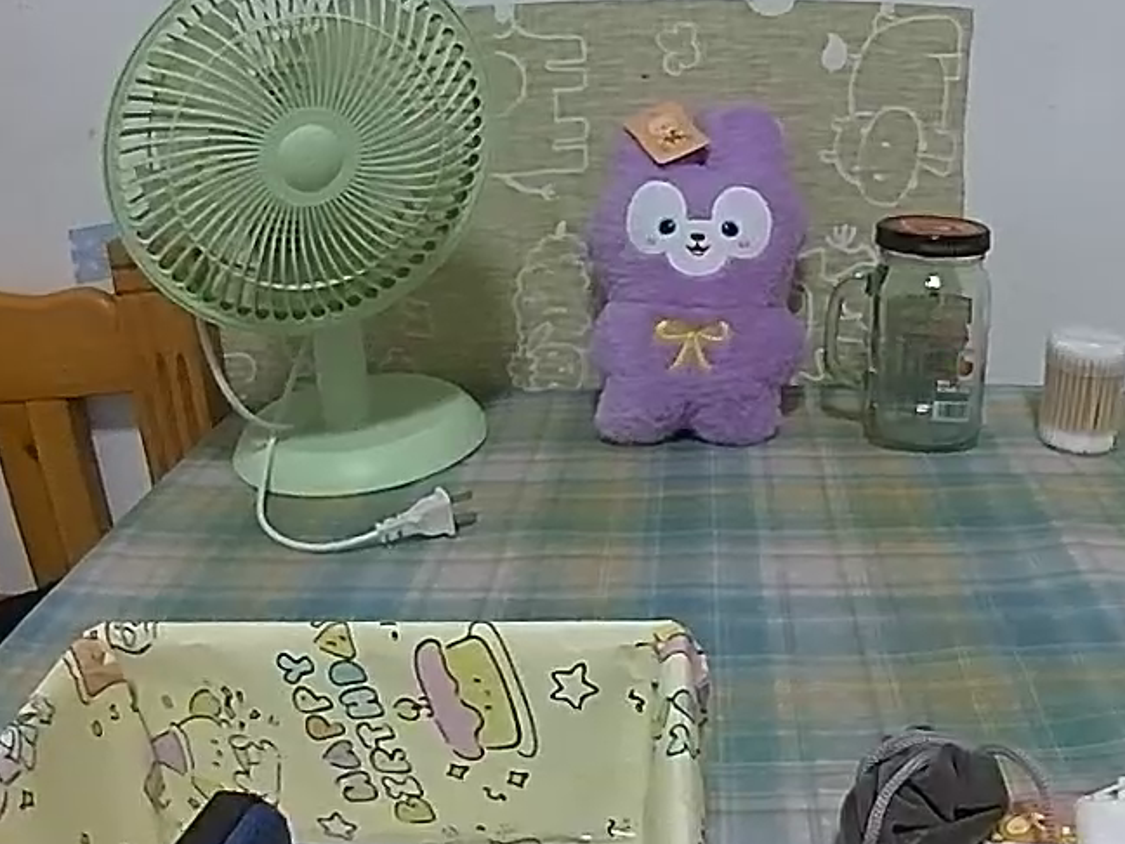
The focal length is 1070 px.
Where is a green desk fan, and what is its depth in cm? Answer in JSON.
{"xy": [294, 124], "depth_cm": 49.5}
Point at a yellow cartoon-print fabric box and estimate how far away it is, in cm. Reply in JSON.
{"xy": [544, 751], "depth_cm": 32.0}
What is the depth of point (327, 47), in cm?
50.0
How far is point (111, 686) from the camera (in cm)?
30.1
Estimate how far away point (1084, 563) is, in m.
0.54
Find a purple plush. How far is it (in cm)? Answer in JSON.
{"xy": [698, 336], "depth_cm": 65.9}
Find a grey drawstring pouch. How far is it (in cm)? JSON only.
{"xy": [921, 806], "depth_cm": 32.2}
